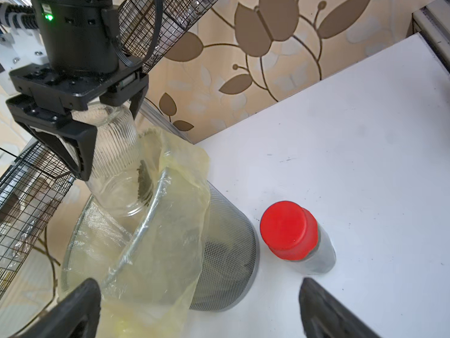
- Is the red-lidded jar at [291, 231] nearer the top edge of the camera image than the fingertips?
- yes
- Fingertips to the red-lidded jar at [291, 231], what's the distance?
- ~198 millimeters
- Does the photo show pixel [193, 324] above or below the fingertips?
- below
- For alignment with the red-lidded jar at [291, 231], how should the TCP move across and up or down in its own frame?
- right by 116 millimeters, down by 87 millimeters
